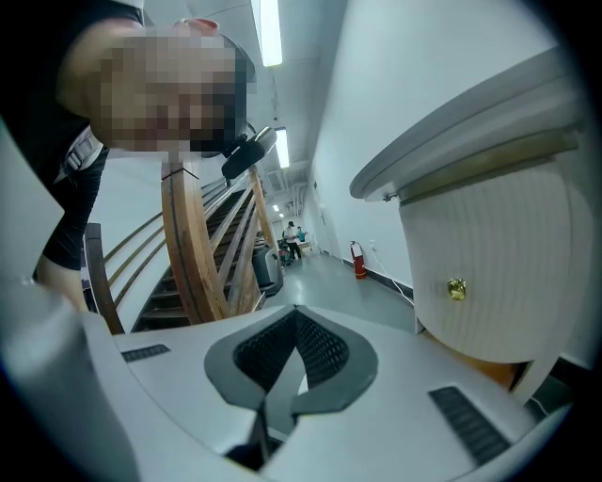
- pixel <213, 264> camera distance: 0.65 m
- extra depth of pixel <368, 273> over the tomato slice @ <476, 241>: no tomato slice in this image
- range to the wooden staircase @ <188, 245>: 0.52 m
